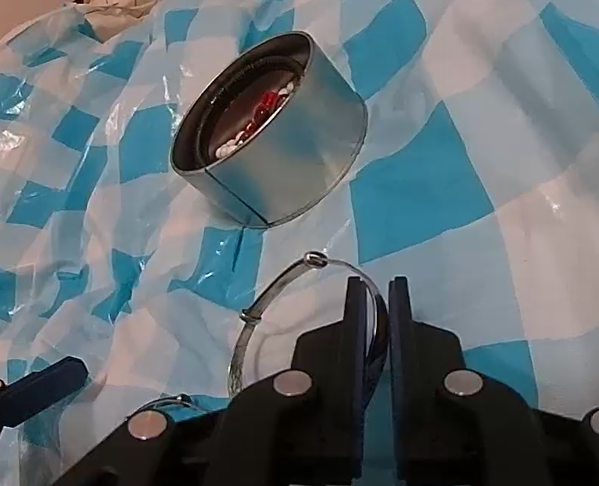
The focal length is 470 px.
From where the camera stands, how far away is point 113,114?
1.270 ft

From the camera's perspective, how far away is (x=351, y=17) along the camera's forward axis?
0.937 ft

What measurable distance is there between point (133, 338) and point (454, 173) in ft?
0.637

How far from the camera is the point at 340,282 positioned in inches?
7.22

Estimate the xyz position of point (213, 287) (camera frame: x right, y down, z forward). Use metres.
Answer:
(-0.044, 0.023, 0.235)

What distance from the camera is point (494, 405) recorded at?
0.235 ft

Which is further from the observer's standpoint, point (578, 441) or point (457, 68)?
point (457, 68)

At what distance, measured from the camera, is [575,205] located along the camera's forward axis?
129 mm

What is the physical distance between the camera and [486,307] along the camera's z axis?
0.433 feet

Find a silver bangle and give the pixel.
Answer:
(254,323)

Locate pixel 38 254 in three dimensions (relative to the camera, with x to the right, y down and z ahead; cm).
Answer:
(-24.3, 1.8, 38.3)

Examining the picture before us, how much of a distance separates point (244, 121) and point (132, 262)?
0.415 feet

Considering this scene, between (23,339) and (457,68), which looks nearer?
(457,68)

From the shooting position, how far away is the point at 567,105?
13.1cm

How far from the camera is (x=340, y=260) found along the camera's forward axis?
19.1 cm

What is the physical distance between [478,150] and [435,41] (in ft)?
0.224

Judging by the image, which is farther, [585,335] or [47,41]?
[47,41]
